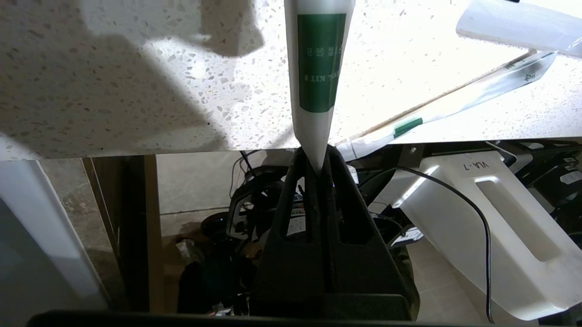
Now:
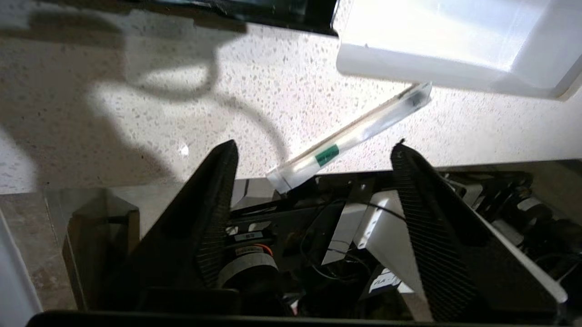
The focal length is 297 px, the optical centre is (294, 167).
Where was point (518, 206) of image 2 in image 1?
[561, 178]
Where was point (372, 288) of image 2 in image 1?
[395, 241]
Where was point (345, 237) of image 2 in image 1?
[386, 200]
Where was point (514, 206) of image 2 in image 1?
[557, 177]
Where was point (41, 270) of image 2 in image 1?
[71, 196]
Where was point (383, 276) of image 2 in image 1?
[408, 232]
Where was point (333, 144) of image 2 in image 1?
[419, 118]
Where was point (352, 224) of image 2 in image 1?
[396, 189]
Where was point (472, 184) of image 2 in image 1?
[522, 154]
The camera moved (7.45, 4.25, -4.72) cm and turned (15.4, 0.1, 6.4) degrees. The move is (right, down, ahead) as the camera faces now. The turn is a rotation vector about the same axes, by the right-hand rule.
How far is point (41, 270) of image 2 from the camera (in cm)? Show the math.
In image 1: (71, 196)
Lens distortion: small
Without the rotation = (71, 196) rotated by (-15.4, -0.1, -6.4) degrees = (62, 309)
Shift in y = 309 - 270 = 39 px
Pixels from centre = 309 - 167 = 142 px
Depth = (focal length * move down - pixels from centre * move ahead) / shift = (297 * 4.25 - 142 * (-4.72)) / 39 = (1262.25 - (-670.24)) / 39 = 1932.49 / 39 = 49.6 cm
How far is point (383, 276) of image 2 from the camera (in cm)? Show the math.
In image 1: (408, 232)
Lens distortion: small
Without the rotation = (408, 232) rotated by (-15.4, -0.1, -6.4) degrees = (430, 308)
Shift in x = 430 - 383 = 47 px
Pixels from centre = 430 - 294 = 136 px
Depth = (focal length * move right - pixels from centre * move ahead) / shift = (297 * 7.45 - 136 * (-4.72)) / 47 = (2212.65 - (-641.92)) / 47 = 2854.57 / 47 = 60.7 cm
